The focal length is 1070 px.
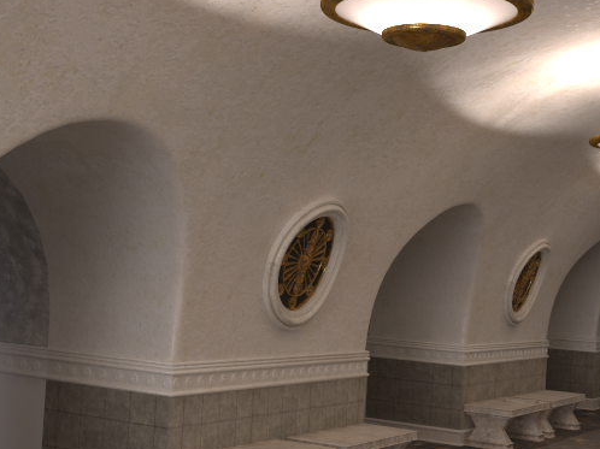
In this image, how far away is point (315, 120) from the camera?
27.2 feet

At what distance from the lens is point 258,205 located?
8.48m

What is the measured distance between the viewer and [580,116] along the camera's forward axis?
37.1 feet

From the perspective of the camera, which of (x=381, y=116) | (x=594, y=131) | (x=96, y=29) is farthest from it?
(x=594, y=131)

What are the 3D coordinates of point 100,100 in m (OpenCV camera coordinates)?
(-1.20, -0.75, 6.39)

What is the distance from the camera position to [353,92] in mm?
8280

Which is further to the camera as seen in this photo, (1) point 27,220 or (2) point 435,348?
(2) point 435,348

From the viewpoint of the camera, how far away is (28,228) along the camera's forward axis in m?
8.62

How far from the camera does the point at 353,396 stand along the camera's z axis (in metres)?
10.7

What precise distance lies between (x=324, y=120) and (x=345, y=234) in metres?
1.64

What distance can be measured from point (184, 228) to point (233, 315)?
3.84 ft

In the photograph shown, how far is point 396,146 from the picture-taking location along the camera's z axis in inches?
377

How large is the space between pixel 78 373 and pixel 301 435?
2.27m

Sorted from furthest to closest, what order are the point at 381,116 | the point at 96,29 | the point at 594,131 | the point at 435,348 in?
the point at 435,348
the point at 594,131
the point at 381,116
the point at 96,29

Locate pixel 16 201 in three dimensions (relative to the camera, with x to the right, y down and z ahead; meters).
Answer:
(-2.29, -0.19, 8.49)

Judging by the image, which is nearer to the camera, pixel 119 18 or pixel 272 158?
pixel 119 18

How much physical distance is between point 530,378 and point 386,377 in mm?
2802

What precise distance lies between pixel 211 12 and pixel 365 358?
531cm

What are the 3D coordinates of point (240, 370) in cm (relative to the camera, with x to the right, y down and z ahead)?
(-50, 121, 883)

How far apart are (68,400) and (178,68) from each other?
3.25 metres

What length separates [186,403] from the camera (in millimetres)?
8196

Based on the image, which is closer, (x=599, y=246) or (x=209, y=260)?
(x=209, y=260)

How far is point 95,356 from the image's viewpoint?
332 inches
